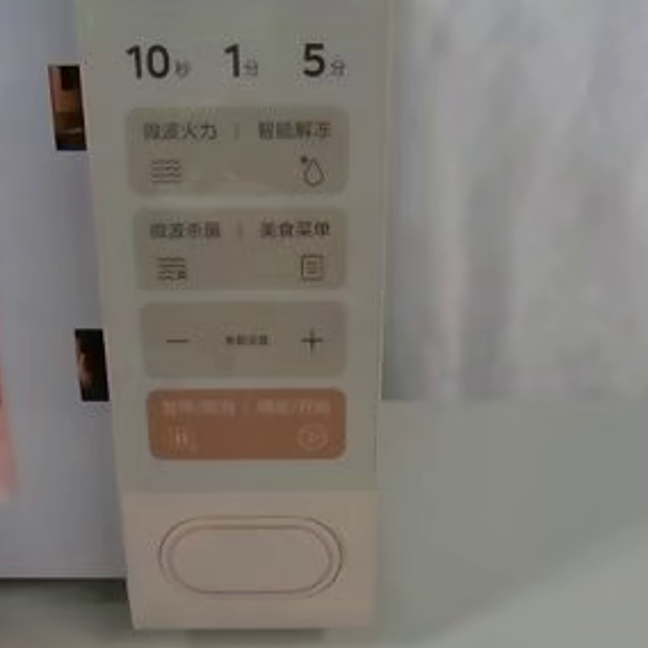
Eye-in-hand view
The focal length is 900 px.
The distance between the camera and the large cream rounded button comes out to 0.286 metres.
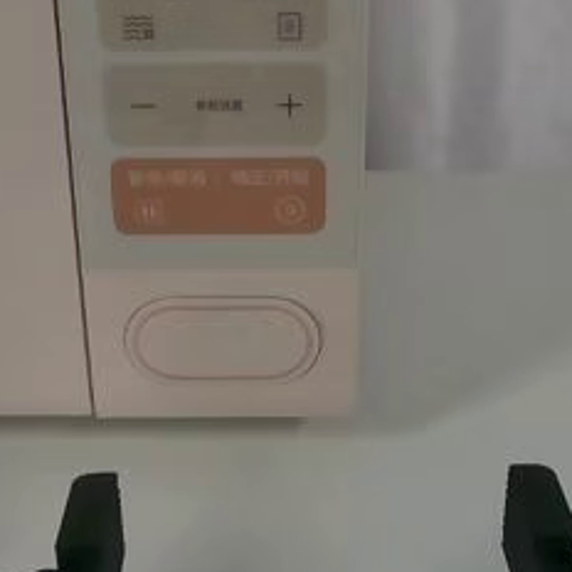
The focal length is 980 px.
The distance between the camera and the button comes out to 0.286 metres.
